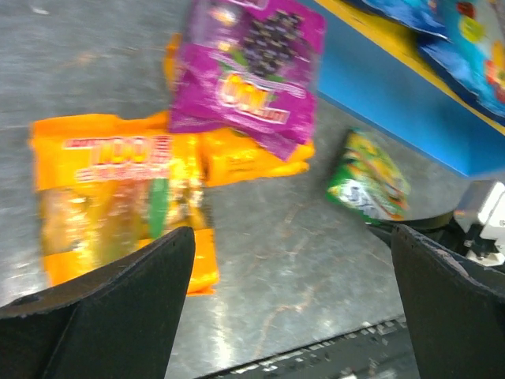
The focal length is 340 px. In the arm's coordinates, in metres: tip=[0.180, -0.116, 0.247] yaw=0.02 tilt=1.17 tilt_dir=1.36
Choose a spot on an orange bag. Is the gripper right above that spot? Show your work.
Orange bag: at (119, 169)
Going straight down, the gripper lands at: (180, 255)
Gap right in the image ~ -0.067 m
Gap up in the image ~ 0.064 m
Image right, in the arm's axes = (cos(yaw), sin(yaw)) = (cos(0.02), sin(0.02)) = (1.000, 0.020)
Image up, in the arm's axes = (-sin(yaw), cos(yaw)) = (-0.020, 1.000)
Move = gap right * image right + gap up * image up = -0.067 * (1.000, 0.020) + 0.064 * (-0.020, 1.000) = (-0.068, 0.063) m
New position = tip + move = (0.180, -0.116) + (-0.068, 0.063) = (0.112, -0.053) m
Distance to move = sqrt((-0.068)**2 + 0.063**2) = 0.093 m
Lined up (within 0.02 m)? 0.093 >= 0.02, so no
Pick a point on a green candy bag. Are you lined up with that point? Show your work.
Green candy bag: at (368, 187)
Going straight down, the gripper lands at: (180, 255)
Gap right in the image ~ 0.213 m
Gap up in the image ~ 0.086 m
Image right, in the arm's axes = (cos(yaw), sin(yaw)) = (cos(0.02), sin(0.02)) = (1.000, 0.020)
Image up, in the arm's axes = (-sin(yaw), cos(yaw)) = (-0.020, 1.000)
Move = gap right * image right + gap up * image up = 0.213 * (1.000, 0.020) + 0.086 * (-0.020, 1.000) = (0.211, 0.090) m
New position = tip + move = (0.180, -0.116) + (0.211, 0.090) = (0.391, -0.026) m
Distance to move = sqrt(0.211**2 + 0.090**2) = 0.229 m
Lined up (within 0.02 m)? 0.229 >= 0.02, so no
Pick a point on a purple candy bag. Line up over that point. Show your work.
Purple candy bag: at (252, 46)
Going straight down, the gripper lands at: (180, 255)
Gap right in the image ~ 0.027 m
Gap up in the image ~ 0.181 m
Image right, in the arm's axes = (cos(yaw), sin(yaw)) = (cos(0.02), sin(0.02)) = (1.000, 0.020)
Image up, in the arm's axes = (-sin(yaw), cos(yaw)) = (-0.020, 1.000)
Move = gap right * image right + gap up * image up = 0.027 * (1.000, 0.020) + 0.181 * (-0.020, 1.000) = (0.023, 0.182) m
New position = tip + move = (0.180, -0.116) + (0.023, 0.182) = (0.203, 0.066) m
Distance to move = sqrt(0.023**2 + 0.182**2) = 0.183 m
Lined up already (within 0.02 m)? 0.183 >= 0.02, so no
